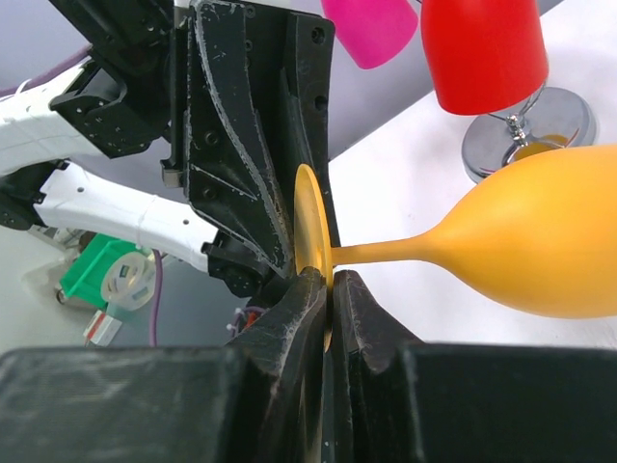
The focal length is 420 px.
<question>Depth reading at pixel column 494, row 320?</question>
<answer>15.1 in</answer>
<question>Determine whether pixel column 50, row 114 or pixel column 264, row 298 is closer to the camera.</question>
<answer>pixel column 50, row 114</answer>
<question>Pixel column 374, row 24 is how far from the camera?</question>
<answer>16.2 in</answer>
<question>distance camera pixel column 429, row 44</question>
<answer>11.2 in</answer>
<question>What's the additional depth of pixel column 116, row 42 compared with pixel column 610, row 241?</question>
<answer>4.5 in</answer>
